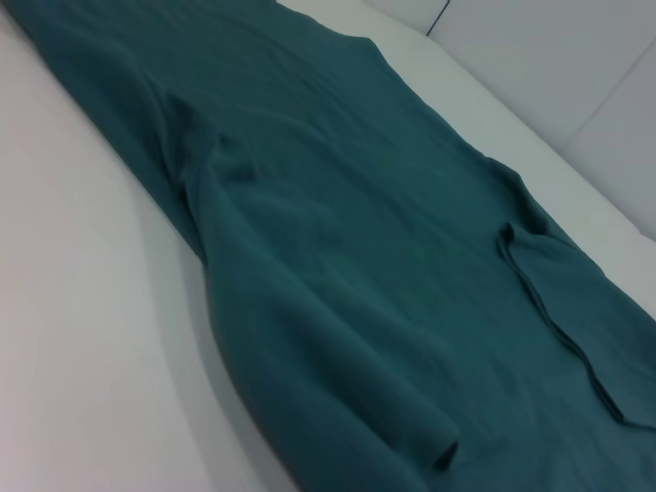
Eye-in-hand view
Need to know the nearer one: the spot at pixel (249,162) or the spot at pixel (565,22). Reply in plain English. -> The spot at pixel (249,162) and the spot at pixel (565,22) differ in depth, and the closer of them is the spot at pixel (249,162).
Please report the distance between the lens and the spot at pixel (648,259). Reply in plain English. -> The photo places the spot at pixel (648,259) at a depth of 78.4 cm.
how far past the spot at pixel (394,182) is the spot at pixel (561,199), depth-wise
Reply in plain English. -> Relative to the spot at pixel (394,182), the spot at pixel (561,199) is further back by 28.8 cm.
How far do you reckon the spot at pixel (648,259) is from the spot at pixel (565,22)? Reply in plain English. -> The direct distance between the spot at pixel (648,259) and the spot at pixel (565,22) works out to 47.6 cm.
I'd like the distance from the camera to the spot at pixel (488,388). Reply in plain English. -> The spot at pixel (488,388) is at a depth of 33.2 cm.
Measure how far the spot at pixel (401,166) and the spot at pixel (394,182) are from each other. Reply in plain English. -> The segment joining the spot at pixel (401,166) and the spot at pixel (394,182) has a length of 4.8 cm.
